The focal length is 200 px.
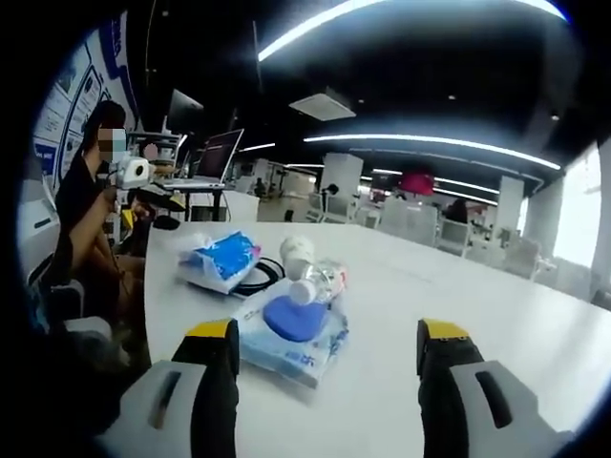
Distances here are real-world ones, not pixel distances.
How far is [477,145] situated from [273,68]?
384.9 cm

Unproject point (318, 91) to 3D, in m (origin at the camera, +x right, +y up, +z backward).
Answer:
(-0.105, 2.307, -2.711)

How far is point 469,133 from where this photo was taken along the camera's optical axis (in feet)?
8.687

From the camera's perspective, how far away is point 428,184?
3.107 meters

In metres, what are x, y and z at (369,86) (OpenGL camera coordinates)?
(0.682, 2.220, -2.427)

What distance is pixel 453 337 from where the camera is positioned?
0.072 metres

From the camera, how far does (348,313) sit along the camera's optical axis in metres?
0.300

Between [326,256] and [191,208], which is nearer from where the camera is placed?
[326,256]

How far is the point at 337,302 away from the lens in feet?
0.997

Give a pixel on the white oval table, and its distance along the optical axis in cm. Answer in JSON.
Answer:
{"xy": [457, 287], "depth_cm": 47.3}

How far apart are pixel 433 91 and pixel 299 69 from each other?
197.3cm

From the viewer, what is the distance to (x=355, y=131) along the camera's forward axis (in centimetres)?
414.9

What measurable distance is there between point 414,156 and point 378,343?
201.62 inches

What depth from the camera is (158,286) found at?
0.229m

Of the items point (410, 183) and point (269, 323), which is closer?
point (269, 323)

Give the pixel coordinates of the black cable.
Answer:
(255, 277)

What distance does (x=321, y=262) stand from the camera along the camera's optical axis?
0.322 metres

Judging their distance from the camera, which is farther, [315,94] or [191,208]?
[315,94]

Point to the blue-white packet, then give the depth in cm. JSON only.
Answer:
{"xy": [221, 260], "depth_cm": 26.5}

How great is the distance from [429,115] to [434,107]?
315 mm
